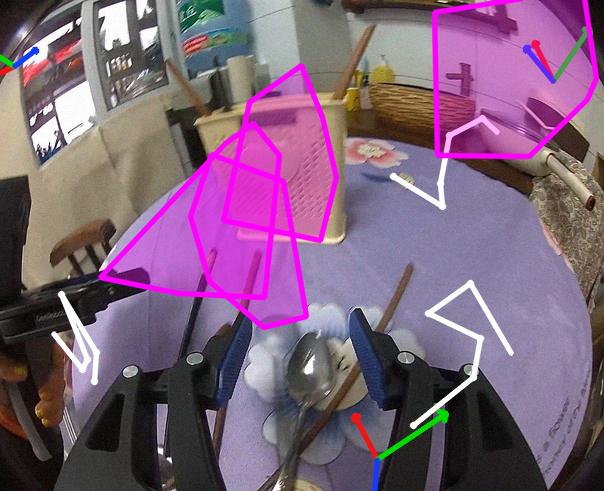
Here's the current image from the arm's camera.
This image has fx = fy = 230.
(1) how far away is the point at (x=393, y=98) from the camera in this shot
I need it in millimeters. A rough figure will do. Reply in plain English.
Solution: 519 millimeters.
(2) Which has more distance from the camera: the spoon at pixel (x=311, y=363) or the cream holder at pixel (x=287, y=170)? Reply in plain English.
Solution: It would be the cream holder.
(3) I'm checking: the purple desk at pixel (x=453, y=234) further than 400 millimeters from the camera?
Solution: nope
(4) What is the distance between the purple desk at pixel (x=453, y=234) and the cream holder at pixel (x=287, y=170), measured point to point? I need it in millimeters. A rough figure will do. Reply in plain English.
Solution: Close to 214 millimeters.
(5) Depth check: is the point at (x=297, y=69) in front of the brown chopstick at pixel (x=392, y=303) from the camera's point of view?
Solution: nope
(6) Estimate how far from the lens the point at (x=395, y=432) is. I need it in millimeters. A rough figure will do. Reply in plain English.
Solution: Depth: 44 millimeters.
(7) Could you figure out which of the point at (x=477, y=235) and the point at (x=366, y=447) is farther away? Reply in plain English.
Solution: That would be the point at (x=477, y=235).
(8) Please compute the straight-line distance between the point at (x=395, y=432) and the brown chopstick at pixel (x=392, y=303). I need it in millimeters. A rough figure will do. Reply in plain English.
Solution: I get 162 millimeters.
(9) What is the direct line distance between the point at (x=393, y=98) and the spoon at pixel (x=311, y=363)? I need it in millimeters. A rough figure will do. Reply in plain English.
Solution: Around 692 millimeters, point to point.
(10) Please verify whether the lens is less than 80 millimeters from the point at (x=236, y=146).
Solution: nope
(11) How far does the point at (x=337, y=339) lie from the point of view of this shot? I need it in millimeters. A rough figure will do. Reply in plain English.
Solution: It's roughly 180 millimeters from the lens.
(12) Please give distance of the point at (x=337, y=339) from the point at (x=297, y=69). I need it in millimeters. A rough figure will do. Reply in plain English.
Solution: roughly 871 millimeters
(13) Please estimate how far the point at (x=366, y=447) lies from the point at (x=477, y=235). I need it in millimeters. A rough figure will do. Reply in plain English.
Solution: Approximately 270 millimeters.
